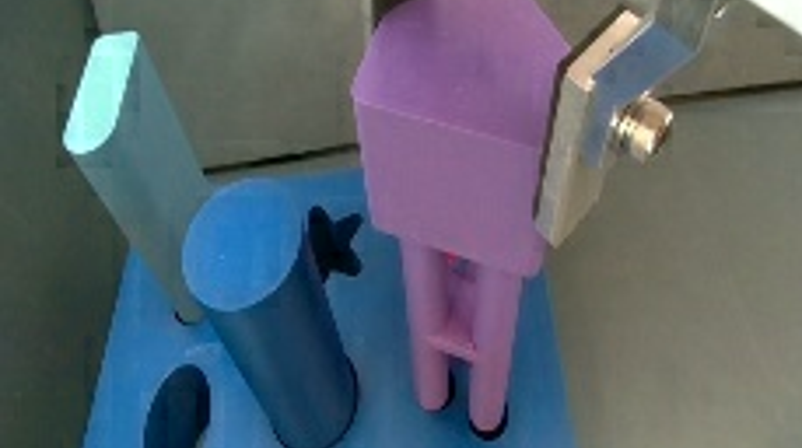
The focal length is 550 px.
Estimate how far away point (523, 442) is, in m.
0.248
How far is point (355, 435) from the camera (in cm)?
25.4
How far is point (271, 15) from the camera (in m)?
0.379
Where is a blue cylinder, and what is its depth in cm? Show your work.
Location: (250, 267)
Edge pixels: (217, 335), (328, 302)
Size in the image = √((328 - 217)² + (335 - 302)²) = 116 px
True size ≈ 4.0 cm
Distance = focal length × true size / size in the image = 550 × 4.0 / 116 = 19.0 cm
